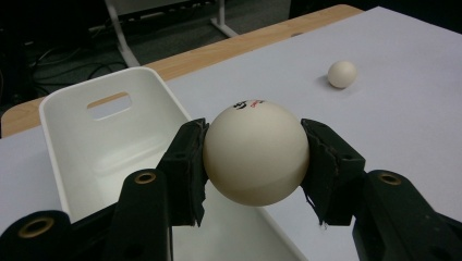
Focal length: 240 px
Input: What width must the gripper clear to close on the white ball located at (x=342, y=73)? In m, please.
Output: 0.039 metres.
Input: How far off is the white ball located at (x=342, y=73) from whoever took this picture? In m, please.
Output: 0.340 metres.
